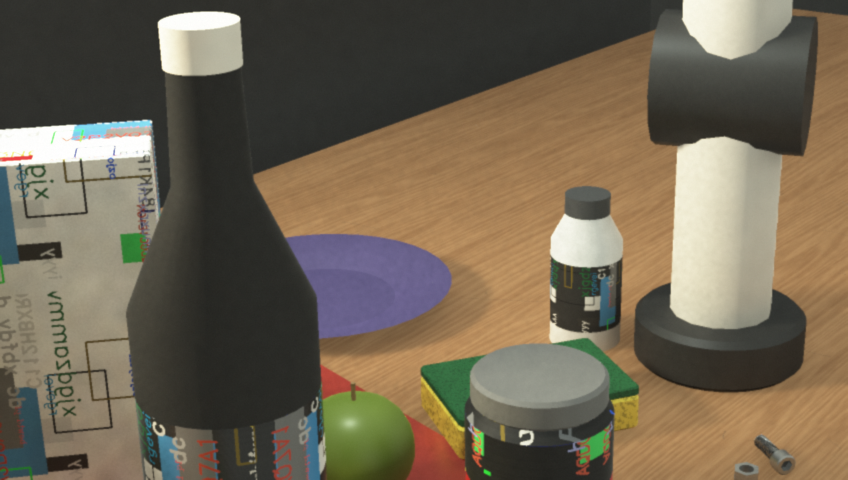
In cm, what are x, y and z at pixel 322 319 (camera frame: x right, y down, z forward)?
(-7.1, 5.6, 98.6)

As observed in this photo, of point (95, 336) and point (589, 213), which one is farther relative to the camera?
point (589, 213)

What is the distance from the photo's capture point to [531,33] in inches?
72.46

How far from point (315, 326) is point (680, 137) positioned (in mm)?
368

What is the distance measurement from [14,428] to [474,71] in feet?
3.760

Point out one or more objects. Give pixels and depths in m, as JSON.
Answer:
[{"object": "nut", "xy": [745, 471], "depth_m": 0.790}, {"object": "jar", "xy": [539, 416], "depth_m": 0.648}]

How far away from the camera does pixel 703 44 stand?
83.0cm

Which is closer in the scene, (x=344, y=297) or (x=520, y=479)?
(x=520, y=479)

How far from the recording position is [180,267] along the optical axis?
533 millimetres

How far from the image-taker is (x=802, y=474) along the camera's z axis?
79.0 cm

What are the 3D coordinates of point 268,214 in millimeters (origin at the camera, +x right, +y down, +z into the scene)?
(-61, -10, 548)

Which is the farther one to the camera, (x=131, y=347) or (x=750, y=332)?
(x=750, y=332)

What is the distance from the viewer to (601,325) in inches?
36.74

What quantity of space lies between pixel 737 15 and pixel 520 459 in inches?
12.23

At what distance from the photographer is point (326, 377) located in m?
0.912

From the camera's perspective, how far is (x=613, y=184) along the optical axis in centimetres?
125.4

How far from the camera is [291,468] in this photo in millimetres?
561

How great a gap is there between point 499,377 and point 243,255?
0.184 metres
